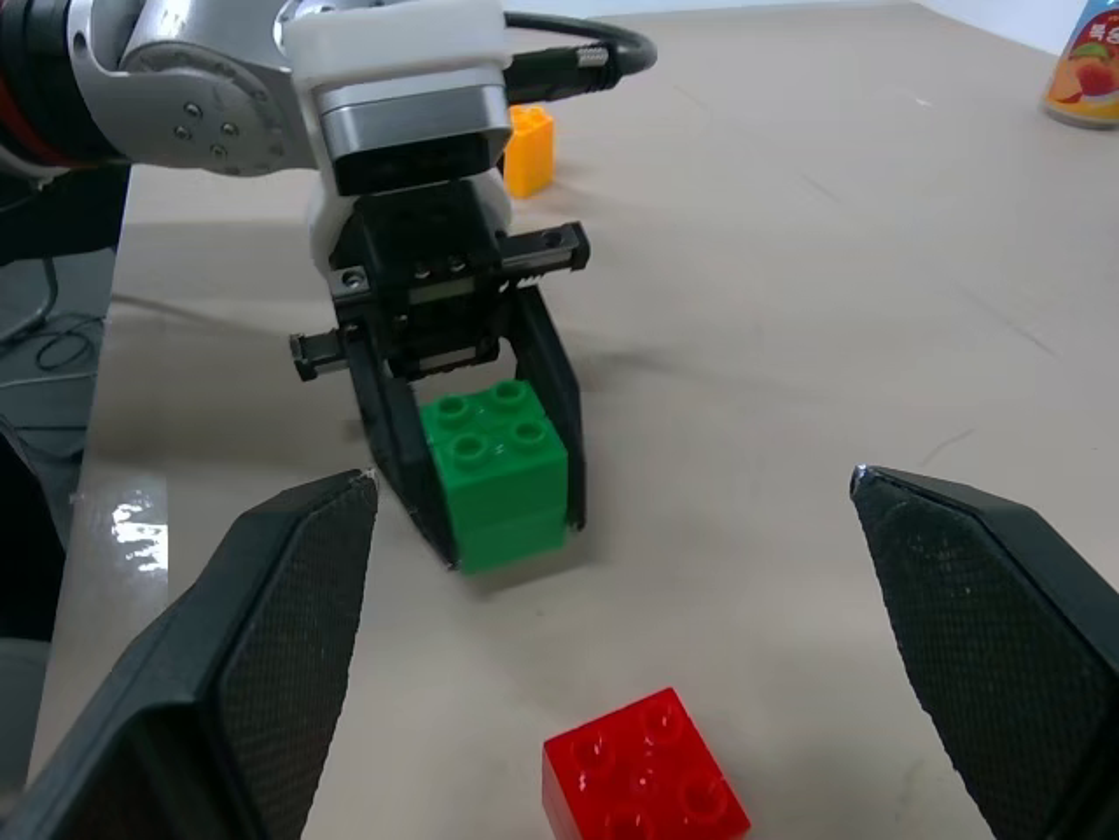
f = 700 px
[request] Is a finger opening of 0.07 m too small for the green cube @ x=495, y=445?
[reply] No
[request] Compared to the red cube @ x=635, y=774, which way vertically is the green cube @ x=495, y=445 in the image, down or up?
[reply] Up
